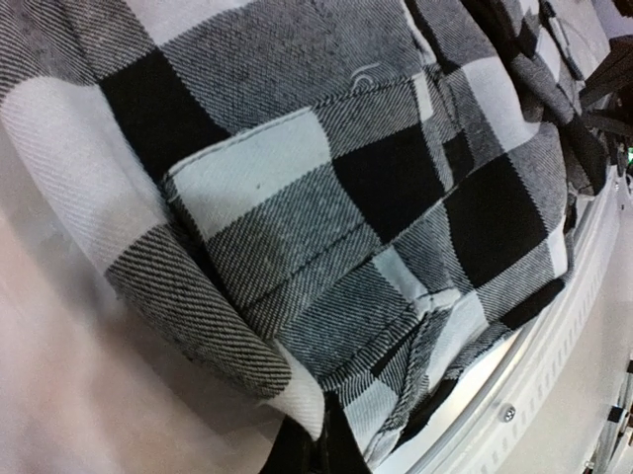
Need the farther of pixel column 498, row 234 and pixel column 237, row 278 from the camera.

pixel column 498, row 234

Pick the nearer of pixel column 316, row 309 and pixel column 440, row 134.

pixel column 316, row 309

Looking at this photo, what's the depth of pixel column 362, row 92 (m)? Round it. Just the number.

0.09

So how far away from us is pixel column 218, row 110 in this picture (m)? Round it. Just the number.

0.07

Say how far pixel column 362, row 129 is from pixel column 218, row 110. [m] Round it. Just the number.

0.04

